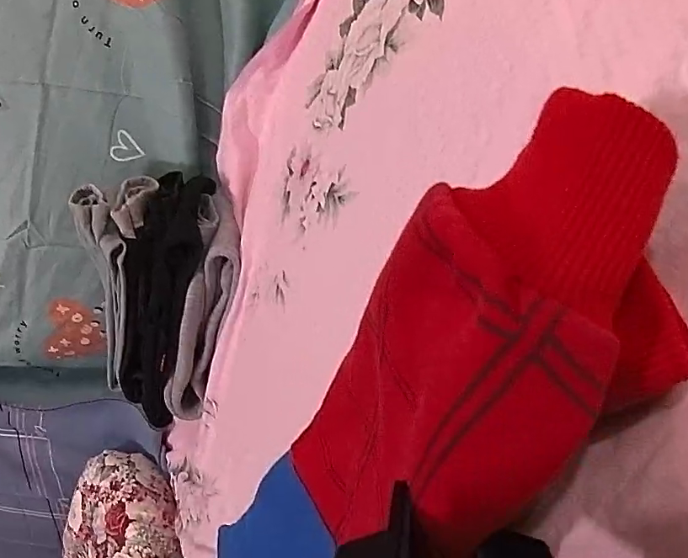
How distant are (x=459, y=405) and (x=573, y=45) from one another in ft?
0.508

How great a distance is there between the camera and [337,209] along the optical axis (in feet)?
1.175

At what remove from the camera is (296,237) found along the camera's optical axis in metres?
0.431

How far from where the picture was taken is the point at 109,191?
59.7 centimetres

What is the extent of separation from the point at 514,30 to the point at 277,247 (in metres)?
0.305

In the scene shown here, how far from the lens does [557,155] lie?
0.330ft

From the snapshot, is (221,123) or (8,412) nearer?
(221,123)

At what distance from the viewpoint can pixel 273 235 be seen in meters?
0.495

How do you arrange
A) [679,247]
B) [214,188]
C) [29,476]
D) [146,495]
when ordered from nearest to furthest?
[679,247], [214,188], [146,495], [29,476]

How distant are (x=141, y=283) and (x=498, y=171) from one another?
0.468 m

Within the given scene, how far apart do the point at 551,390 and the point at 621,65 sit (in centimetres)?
12.3

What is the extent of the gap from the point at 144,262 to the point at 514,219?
519mm

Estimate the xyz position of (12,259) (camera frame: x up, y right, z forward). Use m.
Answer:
(0.053, -0.521, 0.687)

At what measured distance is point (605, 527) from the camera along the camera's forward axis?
10.4 cm

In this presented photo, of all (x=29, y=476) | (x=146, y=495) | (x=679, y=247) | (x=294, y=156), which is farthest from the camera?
(x=29, y=476)

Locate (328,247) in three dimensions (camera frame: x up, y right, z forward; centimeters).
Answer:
(2.2, -1.1, 35.9)

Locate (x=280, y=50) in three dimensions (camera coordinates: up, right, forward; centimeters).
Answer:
(27.1, -8.4, 56.9)

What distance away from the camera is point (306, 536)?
0.820ft

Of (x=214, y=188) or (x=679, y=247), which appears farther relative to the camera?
(x=214, y=188)

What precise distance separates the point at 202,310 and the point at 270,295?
0.440 ft

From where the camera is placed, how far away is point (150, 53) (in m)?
0.581

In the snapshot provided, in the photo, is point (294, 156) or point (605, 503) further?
point (294, 156)

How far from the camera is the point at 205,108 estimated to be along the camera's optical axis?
642 millimetres
